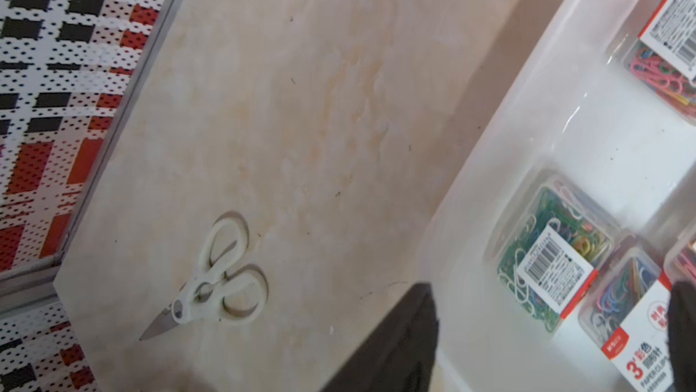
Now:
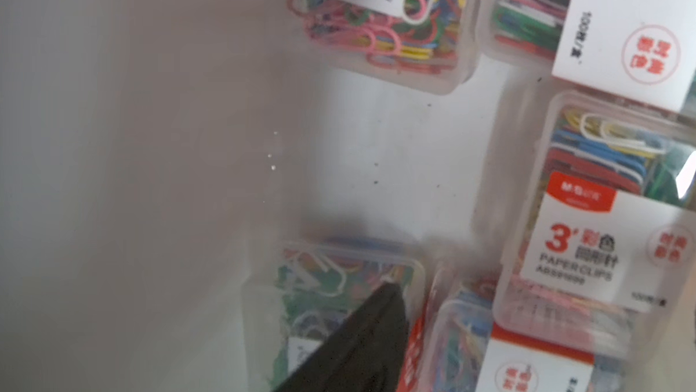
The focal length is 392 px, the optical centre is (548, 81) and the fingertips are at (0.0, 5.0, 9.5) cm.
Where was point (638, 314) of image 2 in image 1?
out of view
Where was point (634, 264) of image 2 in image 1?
out of view
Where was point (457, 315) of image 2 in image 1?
[637, 259]
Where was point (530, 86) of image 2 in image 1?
out of view
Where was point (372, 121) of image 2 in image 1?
[629, 124]
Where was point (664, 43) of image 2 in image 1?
out of view
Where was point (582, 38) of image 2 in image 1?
out of view
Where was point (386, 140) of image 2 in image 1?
[631, 138]
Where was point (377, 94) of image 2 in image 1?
[639, 111]
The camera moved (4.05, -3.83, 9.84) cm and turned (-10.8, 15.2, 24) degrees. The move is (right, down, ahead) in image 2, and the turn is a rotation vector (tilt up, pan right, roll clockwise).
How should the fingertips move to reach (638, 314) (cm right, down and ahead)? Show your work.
In image 1: out of view, so can't triangulate
Depth by eye ≈ 11.4 cm
Right of the camera ≈ 2.6 cm
Down from the camera ≈ 6.3 cm
From the fingertips = (right, down, depth) - fingertips = (2.6, 6.3, 11.4) - (0.0, 5.0, 9.5) = (2.6, 1.3, 1.9) cm
Is that point where the fingertips would close? no
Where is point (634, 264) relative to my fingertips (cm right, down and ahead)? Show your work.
In image 1: out of view, so can't triangulate
Depth by eye ≈ 10.9 cm
Right of the camera ≈ 2.4 cm
Down from the camera ≈ 4.8 cm
From the fingertips = (right, down, depth) - fingertips = (2.4, 4.8, 10.9) - (0.0, 5.0, 9.5) = (2.4, -0.2, 1.4) cm
Is that point where the fingertips would close? maybe
